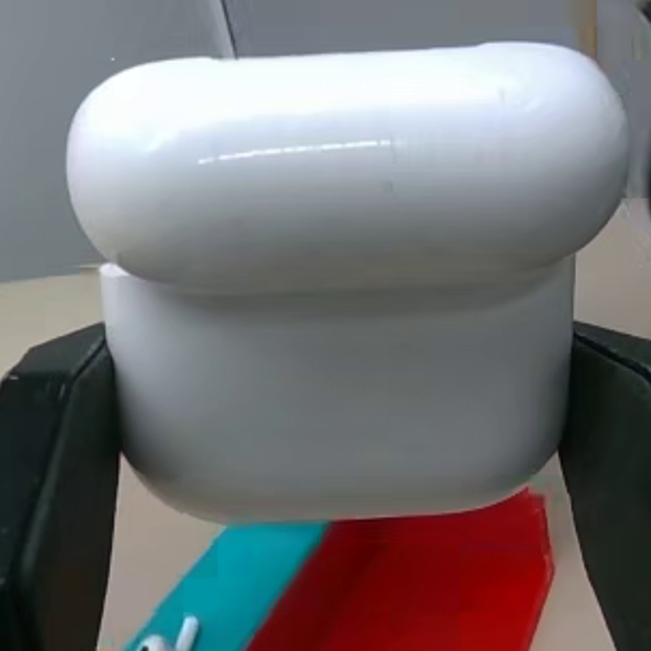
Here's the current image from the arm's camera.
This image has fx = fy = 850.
Q1. The white case width?
A. 0.022 m B. 0.047 m
A1. B.

Q2. What's the range from the camera to the white case?
A. 0.043 m B. 0.073 m
A2. B.

